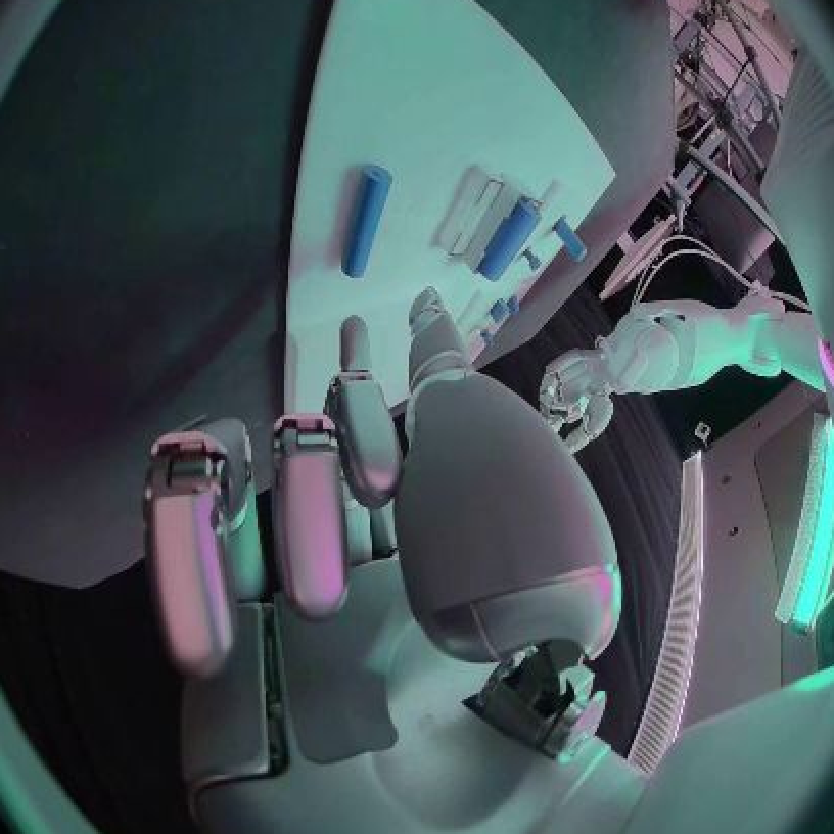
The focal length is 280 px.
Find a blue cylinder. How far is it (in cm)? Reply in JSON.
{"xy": [375, 182], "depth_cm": 11.0}
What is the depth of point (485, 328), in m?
0.408
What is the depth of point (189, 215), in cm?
8.1
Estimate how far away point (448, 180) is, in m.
0.151
